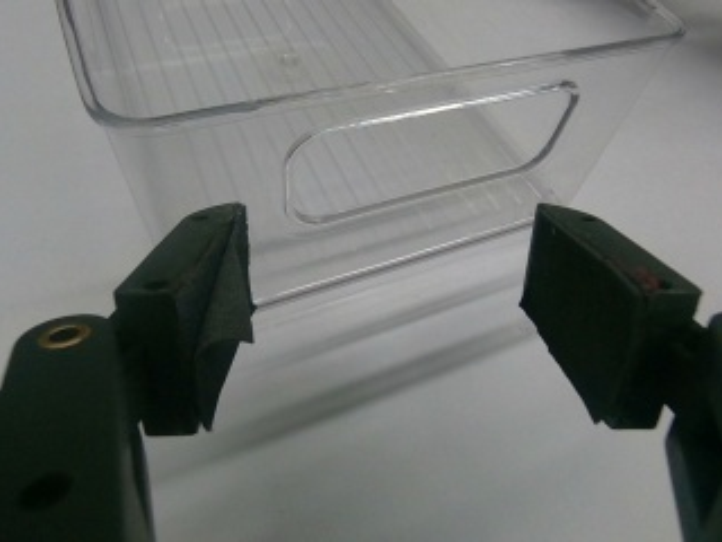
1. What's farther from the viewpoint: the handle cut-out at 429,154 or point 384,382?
the handle cut-out at 429,154
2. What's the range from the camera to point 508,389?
0.156 metres
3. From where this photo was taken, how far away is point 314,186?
0.196 metres
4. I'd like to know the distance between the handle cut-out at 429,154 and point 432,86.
0.103 metres
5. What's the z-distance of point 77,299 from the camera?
0.158 metres
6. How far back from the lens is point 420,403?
0.150 metres
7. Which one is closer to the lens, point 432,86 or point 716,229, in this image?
point 432,86
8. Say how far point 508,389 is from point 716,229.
0.130 metres
